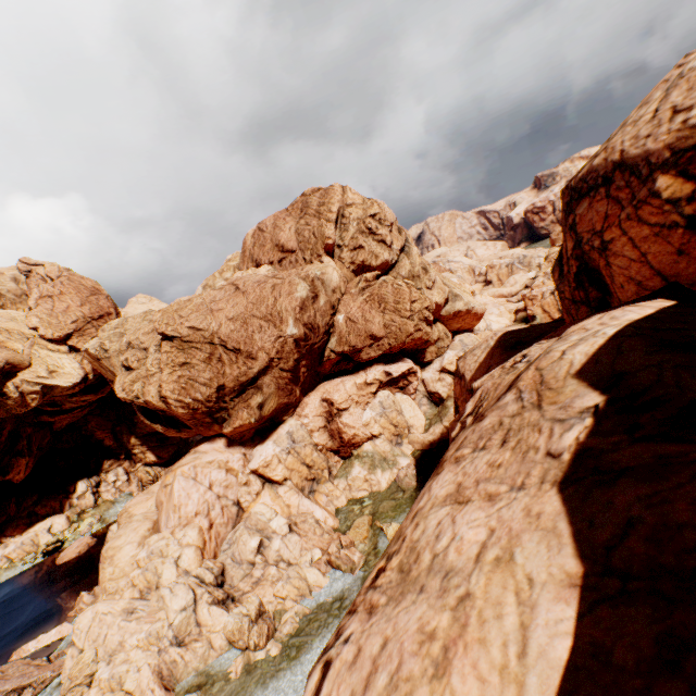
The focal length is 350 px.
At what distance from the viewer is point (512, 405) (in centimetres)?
872

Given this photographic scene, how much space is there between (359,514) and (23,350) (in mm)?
47521

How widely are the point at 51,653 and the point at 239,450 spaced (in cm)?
2082

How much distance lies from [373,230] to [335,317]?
40.9ft

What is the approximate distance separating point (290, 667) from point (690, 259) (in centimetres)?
2682

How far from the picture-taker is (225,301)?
34.9 metres

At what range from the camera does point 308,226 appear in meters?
43.7

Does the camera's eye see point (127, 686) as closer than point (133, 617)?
Yes

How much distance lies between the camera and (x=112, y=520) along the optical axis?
174 ft

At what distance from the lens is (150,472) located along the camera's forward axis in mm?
61844

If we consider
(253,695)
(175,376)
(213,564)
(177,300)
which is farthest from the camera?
(177,300)

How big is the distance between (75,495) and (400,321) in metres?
56.3

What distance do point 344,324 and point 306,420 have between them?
460 inches

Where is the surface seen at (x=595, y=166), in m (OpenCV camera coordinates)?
(8.54, -6.25, 12.01)

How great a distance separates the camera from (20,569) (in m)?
44.8

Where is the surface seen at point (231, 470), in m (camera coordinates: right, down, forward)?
(-11.45, 11.99, 34.09)

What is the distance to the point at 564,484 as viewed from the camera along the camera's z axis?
5805mm

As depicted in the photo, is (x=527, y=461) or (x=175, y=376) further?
(x=175, y=376)

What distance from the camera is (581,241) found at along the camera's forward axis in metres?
12.9

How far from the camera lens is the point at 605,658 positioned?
3818 millimetres

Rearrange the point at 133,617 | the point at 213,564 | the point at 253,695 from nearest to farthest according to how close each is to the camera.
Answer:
the point at 253,695 < the point at 133,617 < the point at 213,564

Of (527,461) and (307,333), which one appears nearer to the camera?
(527,461)

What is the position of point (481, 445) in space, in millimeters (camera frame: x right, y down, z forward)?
(3233, 2362, 8445)
